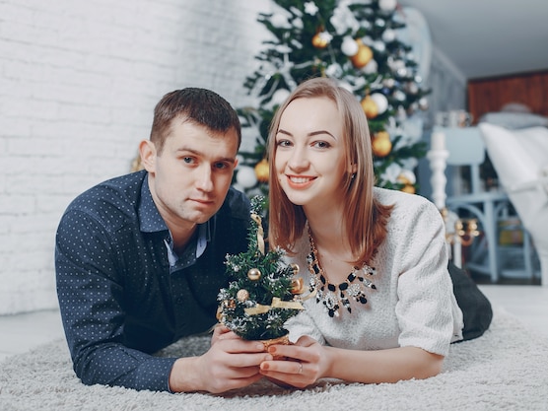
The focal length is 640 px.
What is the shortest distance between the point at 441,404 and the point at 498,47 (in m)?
5.64

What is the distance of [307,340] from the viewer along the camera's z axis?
1273mm

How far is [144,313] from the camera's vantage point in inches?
65.3

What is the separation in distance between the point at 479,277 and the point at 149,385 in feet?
12.1

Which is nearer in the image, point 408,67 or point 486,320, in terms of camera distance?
point 486,320

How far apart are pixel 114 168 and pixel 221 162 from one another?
1961mm

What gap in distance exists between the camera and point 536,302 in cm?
317

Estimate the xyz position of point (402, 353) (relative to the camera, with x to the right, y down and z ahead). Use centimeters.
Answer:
(27, 32, 138)

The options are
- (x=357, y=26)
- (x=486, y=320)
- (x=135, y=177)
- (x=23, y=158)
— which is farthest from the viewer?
(x=357, y=26)

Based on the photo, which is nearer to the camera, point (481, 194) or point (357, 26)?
point (357, 26)

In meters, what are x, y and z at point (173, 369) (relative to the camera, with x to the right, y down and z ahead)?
(-0.21, 0.34, 1.33)

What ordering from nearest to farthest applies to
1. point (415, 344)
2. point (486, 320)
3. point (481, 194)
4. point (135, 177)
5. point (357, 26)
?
1. point (415, 344)
2. point (135, 177)
3. point (486, 320)
4. point (357, 26)
5. point (481, 194)

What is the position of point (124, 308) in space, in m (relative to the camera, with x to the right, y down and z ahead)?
(-0.38, 0.26, 1.63)

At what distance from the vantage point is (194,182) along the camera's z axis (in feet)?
4.71

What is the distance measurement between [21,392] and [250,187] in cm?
193

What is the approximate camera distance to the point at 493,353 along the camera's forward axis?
1823 millimetres

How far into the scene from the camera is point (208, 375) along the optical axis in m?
1.25

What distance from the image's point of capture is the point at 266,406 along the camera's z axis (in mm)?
1252

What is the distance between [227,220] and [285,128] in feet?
1.39

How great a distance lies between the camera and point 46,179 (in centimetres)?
302

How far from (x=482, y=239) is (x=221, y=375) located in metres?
4.25

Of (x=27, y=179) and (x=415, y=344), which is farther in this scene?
(x=27, y=179)

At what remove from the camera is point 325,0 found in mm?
3198
